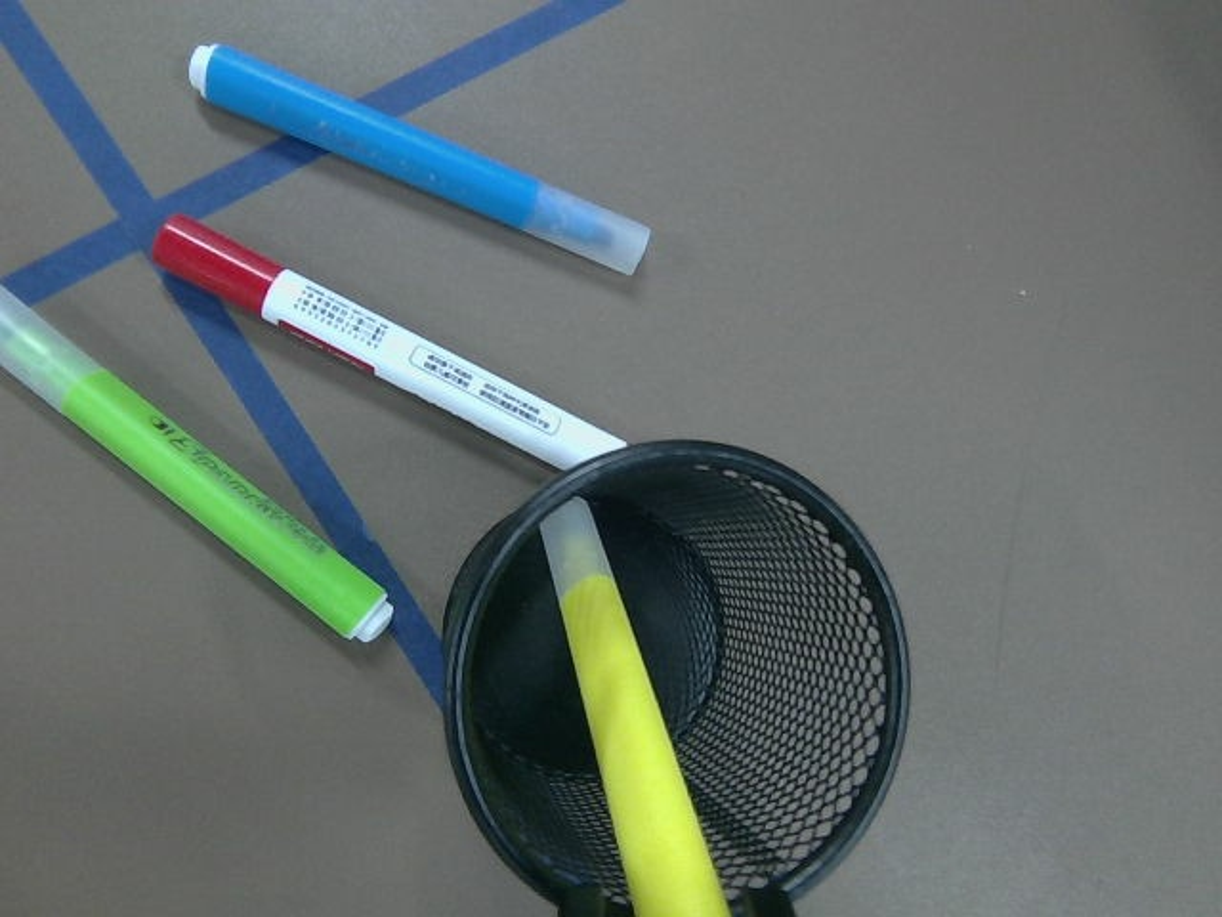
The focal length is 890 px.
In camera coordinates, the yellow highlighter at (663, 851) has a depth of 15.1 cm.
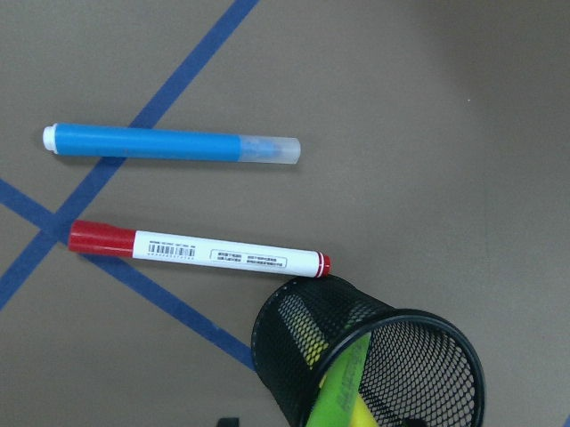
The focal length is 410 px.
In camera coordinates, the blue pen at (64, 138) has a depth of 20.2 cm.
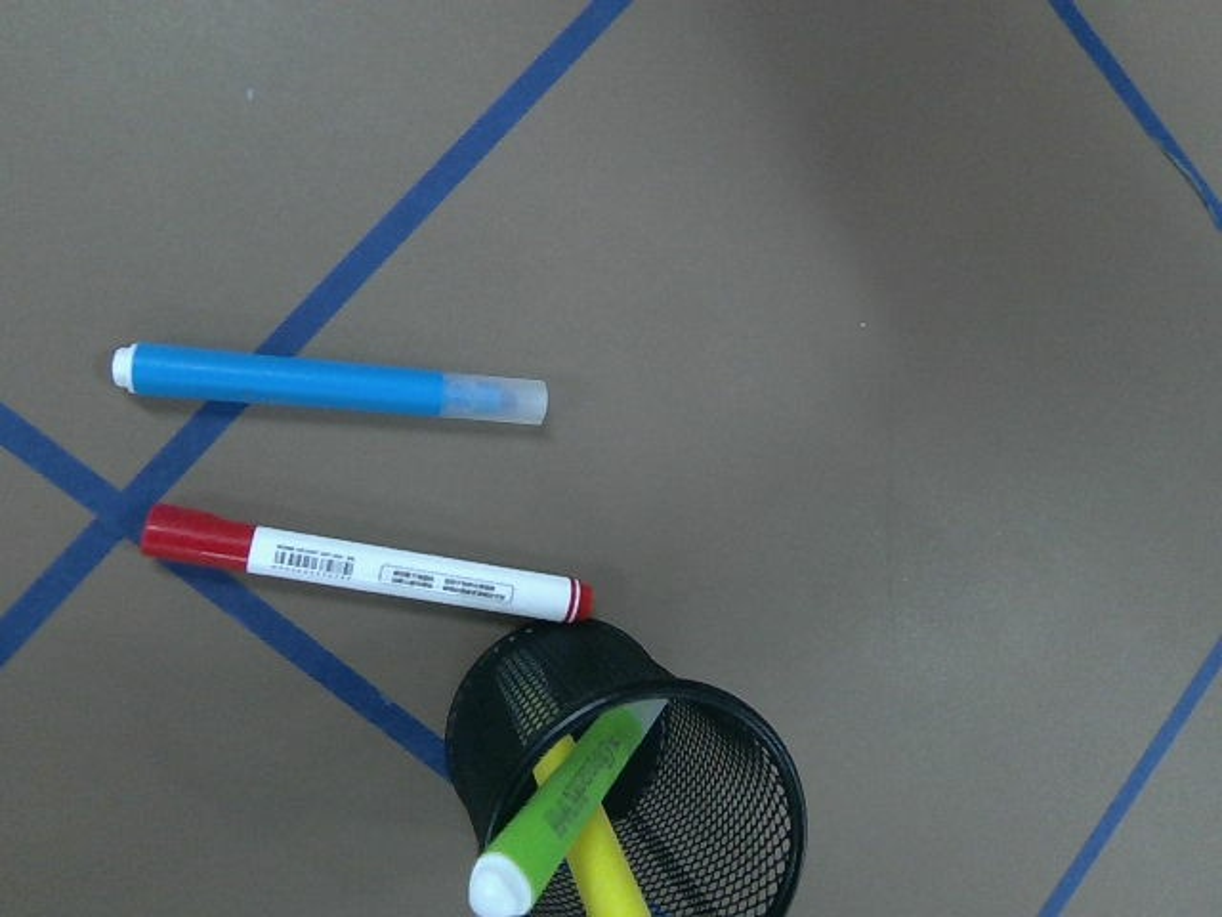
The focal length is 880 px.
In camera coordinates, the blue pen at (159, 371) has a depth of 26.4 cm.
